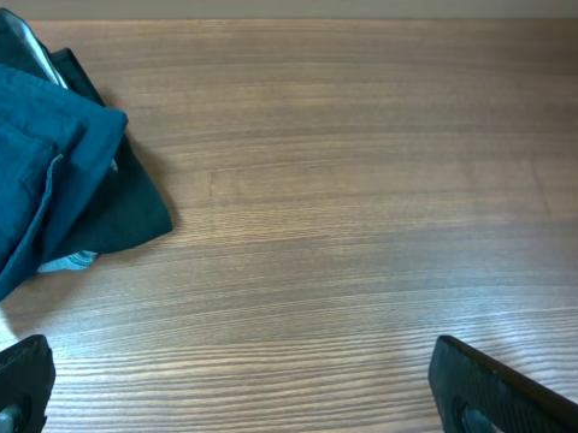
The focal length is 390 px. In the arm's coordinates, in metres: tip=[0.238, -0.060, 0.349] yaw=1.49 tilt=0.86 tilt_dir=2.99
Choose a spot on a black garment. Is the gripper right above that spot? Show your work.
Black garment: at (122, 220)
Spot straight below the gripper: (215, 377)
Error right in the picture ≈ -0.110 m
Error up in the picture ≈ 0.161 m
Picture right, in the arm's axes = (cos(yaw), sin(yaw)) = (cos(1.49), sin(1.49)) = (0.081, 0.997)
Picture up, in the arm's axes = (-sin(yaw), cos(yaw)) = (-0.997, 0.081)
Move = error right × picture right + error up × picture up = -0.110 × (0.081, 0.997) + 0.161 × (-0.997, 0.081) = (-0.169, -0.097) m
Target = tip + move = (0.238, -0.060) + (-0.169, -0.097) = (0.069, -0.157) m
Distance to move = √((-0.169)² + (-0.097)²) = 0.195 m
Lined up (within 0.02 m)? 0.195 ≥ 0.02, so no
